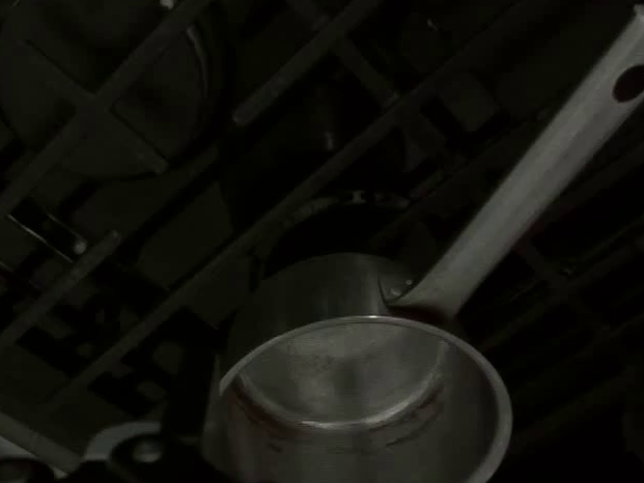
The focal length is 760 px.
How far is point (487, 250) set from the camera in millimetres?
313

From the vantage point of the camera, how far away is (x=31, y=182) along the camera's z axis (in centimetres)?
36.9

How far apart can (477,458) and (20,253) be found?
277 millimetres

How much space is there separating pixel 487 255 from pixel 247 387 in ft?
0.615

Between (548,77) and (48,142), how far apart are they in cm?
24.6

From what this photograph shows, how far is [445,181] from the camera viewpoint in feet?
1.329

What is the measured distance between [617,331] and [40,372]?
1.140ft

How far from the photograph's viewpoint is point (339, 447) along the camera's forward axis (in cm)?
45.9

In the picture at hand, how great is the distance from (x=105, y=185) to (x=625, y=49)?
0.271m

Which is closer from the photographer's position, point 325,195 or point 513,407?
point 325,195

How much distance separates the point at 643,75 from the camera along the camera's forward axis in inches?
10.05

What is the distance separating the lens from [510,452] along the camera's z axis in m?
0.514

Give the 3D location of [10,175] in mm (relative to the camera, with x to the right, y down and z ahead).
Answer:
(-169, -36, 407)

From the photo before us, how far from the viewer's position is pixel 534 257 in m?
0.425

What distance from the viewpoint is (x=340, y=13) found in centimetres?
34.1

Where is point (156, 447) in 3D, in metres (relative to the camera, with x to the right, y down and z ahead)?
(-0.025, 0.031, 0.112)

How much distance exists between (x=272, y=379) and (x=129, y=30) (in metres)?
0.209

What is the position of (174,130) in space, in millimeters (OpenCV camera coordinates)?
(-77, -58, 395)

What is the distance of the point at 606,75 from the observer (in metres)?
0.257
